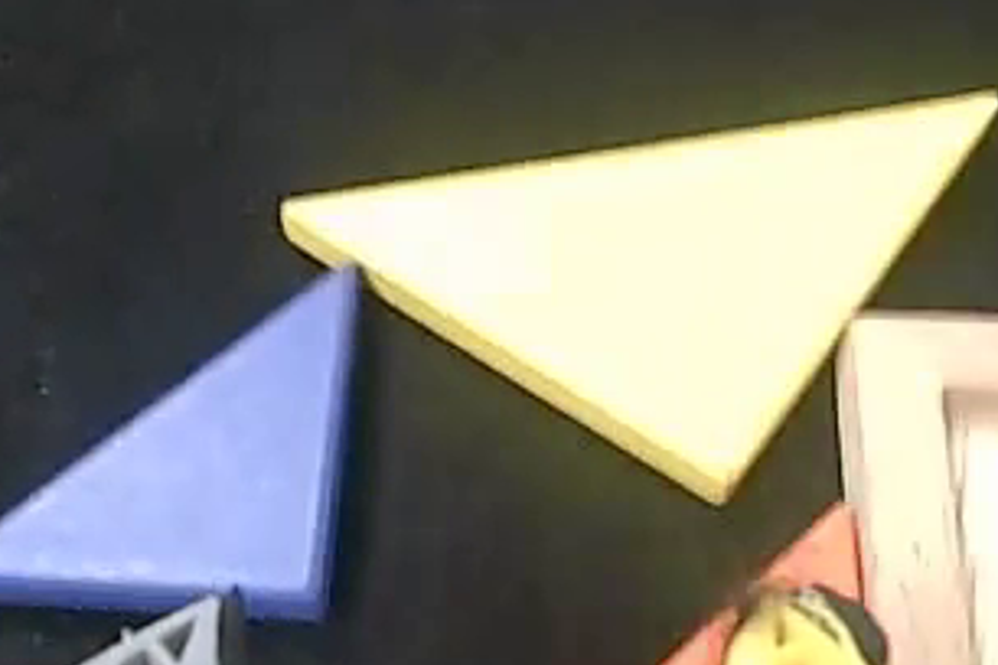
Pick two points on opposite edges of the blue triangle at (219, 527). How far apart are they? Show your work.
Physical size ≈ 3.1 cm
Edges: (136, 418), (288, 618)
Apparent size = √((288 - 136)² + (618 - 418)²) = 251 px
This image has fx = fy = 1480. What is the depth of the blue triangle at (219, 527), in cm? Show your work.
Depth = focal length × physical size / apparent size = 1480 × 3.1 / 251 = 18.3 cm
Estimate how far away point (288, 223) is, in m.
0.197
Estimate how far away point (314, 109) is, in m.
0.207
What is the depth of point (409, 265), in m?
0.189
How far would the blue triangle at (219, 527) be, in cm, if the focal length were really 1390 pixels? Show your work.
Depth = focal length × physical size / apparent size = 1390 × 3.1 / 251 = 17.2 cm
